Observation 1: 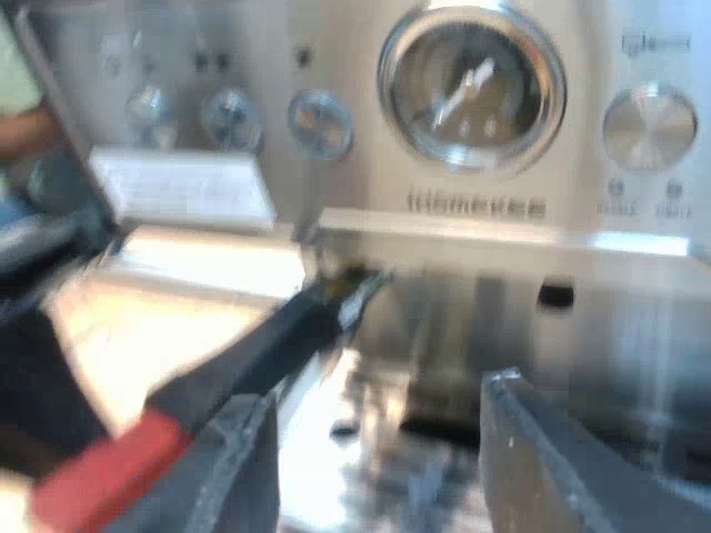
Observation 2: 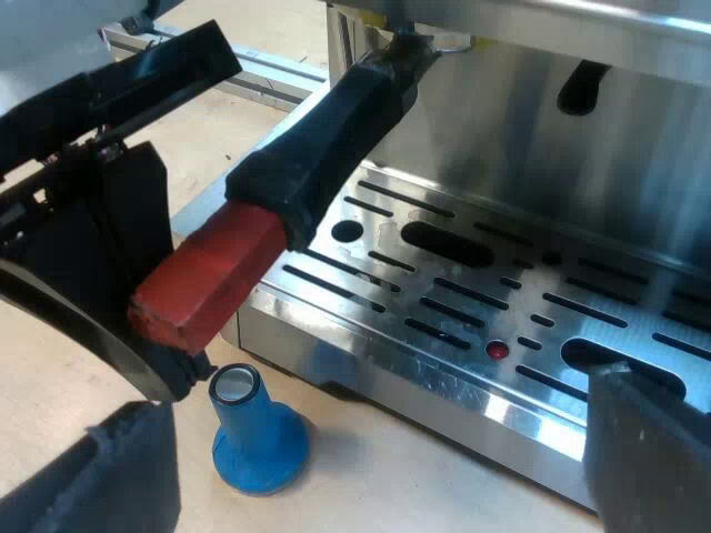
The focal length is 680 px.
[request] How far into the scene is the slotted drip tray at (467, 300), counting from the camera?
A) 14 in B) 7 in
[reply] A
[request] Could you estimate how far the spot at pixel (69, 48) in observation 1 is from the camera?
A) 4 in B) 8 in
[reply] B
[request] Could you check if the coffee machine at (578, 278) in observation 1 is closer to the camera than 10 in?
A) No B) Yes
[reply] B
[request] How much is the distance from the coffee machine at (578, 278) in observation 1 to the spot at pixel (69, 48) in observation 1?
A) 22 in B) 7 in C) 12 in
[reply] B
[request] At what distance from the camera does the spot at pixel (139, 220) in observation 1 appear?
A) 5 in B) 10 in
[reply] B
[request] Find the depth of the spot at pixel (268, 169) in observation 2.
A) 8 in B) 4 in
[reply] A
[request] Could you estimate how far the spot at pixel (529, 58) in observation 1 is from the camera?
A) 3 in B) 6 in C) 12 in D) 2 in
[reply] B
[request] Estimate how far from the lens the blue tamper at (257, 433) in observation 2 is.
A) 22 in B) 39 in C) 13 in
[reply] C
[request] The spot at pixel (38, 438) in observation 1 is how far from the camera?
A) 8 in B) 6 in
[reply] A
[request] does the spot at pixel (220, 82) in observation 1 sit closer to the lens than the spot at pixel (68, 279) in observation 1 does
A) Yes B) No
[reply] A
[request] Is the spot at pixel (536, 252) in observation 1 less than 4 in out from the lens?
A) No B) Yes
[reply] A
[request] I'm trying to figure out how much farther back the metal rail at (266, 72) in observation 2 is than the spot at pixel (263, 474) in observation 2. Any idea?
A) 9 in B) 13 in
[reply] A
